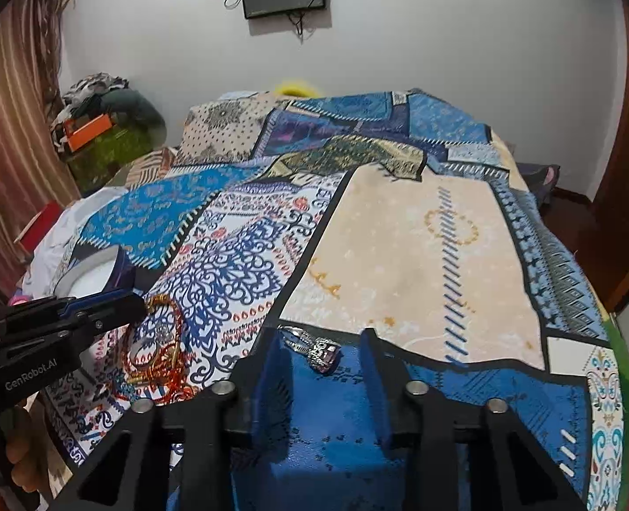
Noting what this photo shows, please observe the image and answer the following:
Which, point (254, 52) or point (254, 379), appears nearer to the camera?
point (254, 379)

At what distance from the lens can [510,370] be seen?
107mm

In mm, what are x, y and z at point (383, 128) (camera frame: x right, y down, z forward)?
(158, -297, 571)

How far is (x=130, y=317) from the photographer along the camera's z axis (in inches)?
5.63

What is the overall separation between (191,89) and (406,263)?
5.529ft

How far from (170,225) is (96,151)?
1448 millimetres

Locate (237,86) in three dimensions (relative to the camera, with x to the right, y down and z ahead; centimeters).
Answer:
(-43.2, -95.5, 127.4)

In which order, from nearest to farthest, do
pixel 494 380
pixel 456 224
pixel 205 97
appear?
1. pixel 494 380
2. pixel 456 224
3. pixel 205 97

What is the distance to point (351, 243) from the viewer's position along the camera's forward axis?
196 mm

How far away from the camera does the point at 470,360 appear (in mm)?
121

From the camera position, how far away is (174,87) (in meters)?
1.270

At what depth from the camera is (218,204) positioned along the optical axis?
0.304 m

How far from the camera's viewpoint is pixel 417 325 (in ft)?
0.469

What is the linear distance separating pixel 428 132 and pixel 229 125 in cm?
45.6

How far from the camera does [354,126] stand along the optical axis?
0.600 m

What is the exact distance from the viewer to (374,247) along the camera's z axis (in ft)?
0.645

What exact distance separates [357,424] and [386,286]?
9.1 centimetres

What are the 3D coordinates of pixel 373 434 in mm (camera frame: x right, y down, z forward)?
(24, 72, 91)

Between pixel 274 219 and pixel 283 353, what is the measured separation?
11.1 cm

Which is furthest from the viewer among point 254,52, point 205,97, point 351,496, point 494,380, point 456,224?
point 205,97

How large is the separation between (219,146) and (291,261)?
1.588 ft

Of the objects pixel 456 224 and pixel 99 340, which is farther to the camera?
pixel 456 224

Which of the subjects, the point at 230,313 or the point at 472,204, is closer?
the point at 230,313
